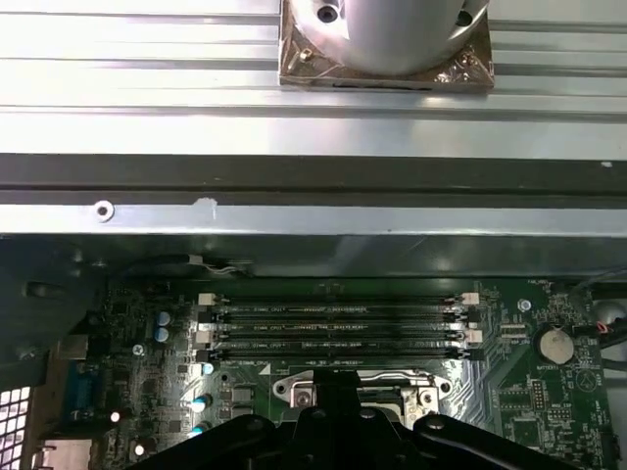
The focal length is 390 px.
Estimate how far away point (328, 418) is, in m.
0.11
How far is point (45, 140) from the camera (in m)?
0.26
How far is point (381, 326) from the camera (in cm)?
23.0
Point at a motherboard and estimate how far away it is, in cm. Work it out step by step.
Pixel: (188, 356)
Edge pixels: (77, 373), (602, 373)
Size in the image = 602 − 77 = 525 px
Real size ≈ 30.7 cm
Depth = focal length × real size / size in the image = 390 × 30.7 / 525 = 22.8 cm
